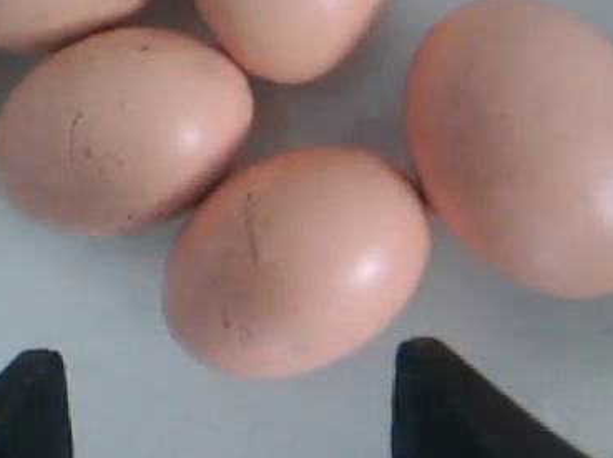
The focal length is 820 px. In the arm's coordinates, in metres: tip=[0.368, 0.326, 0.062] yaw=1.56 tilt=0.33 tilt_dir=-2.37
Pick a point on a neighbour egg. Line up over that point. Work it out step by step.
Neighbour egg: pixel (296, 263)
Going straight down, the gripper lands at: (264, 338)
Offset right in the image ~ 0.005 m
Offset up in the image ~ 0.015 m
Image right, in the arm's axes = (cos(yaw), sin(yaw)) = (cos(1.56), sin(1.56)) = (0.011, 1.000)
Image up, in the arm's axes = (-sin(yaw), cos(yaw)) = (-1.000, 0.011)
Move = offset right * image right + offset up * image up = 0.005 * (0.011, 1.000) + 0.015 * (-1.000, 0.011) = (-0.015, 0.005) m
New position = tip + move = (0.368, 0.326) + (-0.015, 0.005) = (0.353, 0.331) m
Length of the move = sqrt((-0.015)**2 + 0.005**2) = 0.016 m
Lined up before the move (within 0.02 m)? 0.016 < 0.02, so yes
